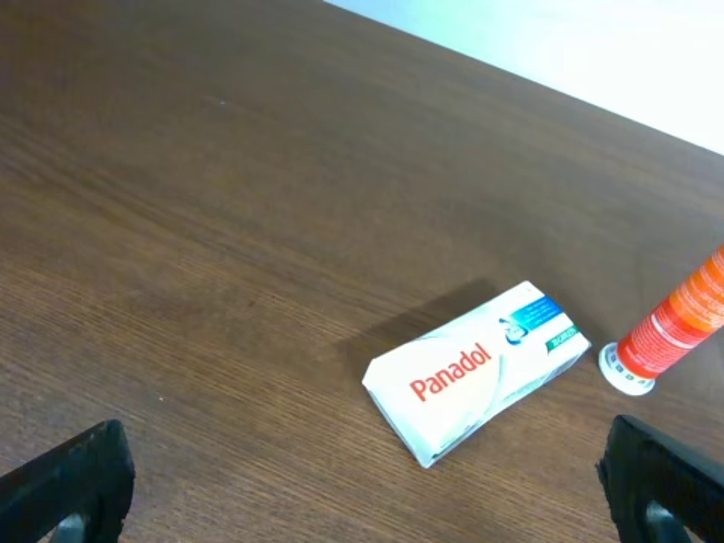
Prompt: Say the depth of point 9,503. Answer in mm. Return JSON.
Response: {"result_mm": 65}

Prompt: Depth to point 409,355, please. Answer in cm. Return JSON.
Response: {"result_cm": 24}

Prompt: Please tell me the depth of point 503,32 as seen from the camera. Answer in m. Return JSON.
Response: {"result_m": 0.54}

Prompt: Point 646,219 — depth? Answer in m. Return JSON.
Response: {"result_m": 0.42}

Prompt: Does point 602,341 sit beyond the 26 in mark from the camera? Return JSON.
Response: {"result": false}

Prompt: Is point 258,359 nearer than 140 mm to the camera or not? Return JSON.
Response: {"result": false}

